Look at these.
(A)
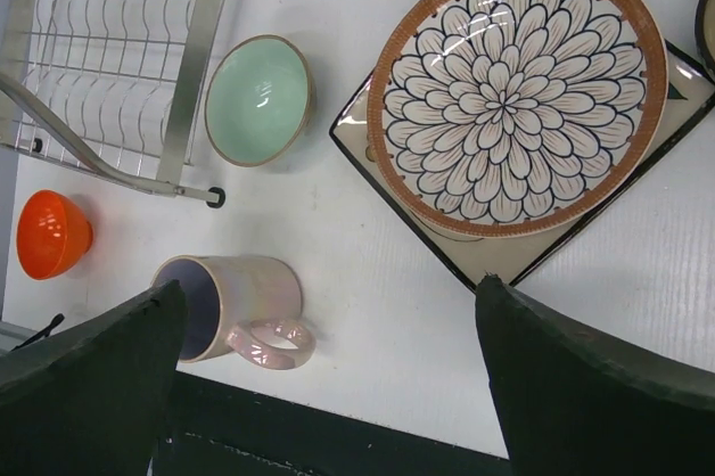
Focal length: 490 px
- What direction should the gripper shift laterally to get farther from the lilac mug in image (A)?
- Right
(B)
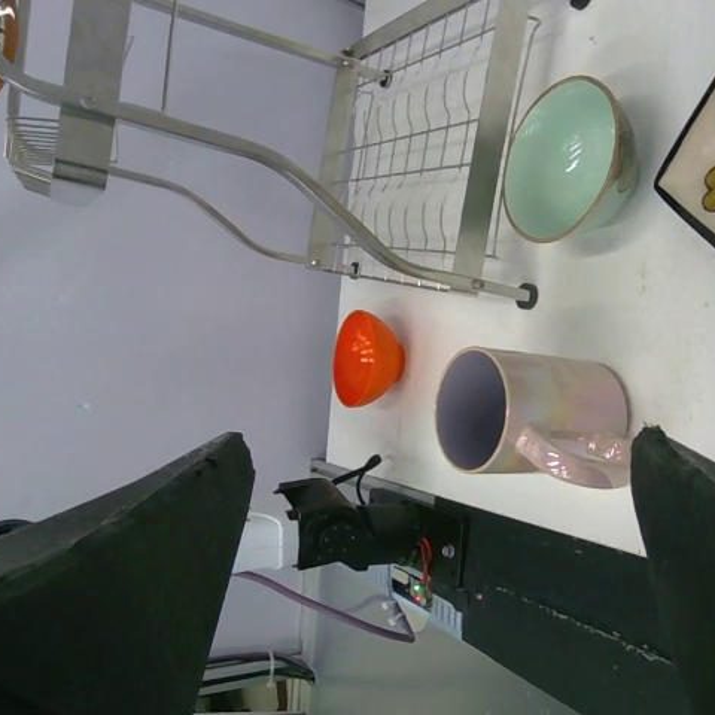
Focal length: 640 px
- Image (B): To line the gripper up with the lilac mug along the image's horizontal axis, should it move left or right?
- Right
